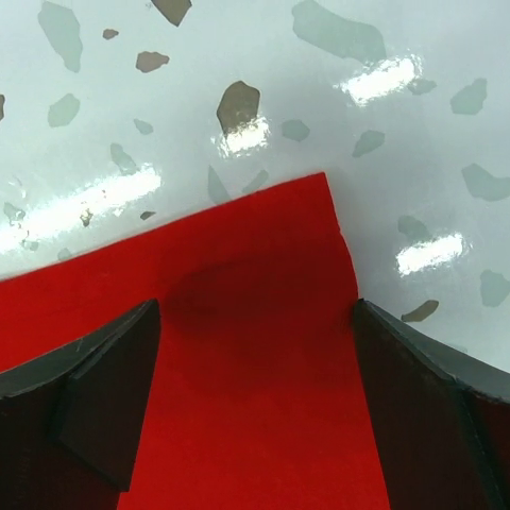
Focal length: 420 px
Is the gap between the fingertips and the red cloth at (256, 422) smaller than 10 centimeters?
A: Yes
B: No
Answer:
A
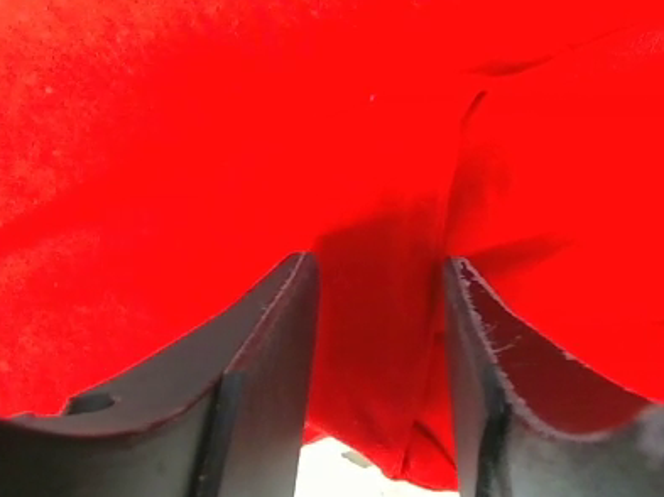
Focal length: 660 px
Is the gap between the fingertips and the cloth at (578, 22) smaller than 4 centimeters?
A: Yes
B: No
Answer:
B
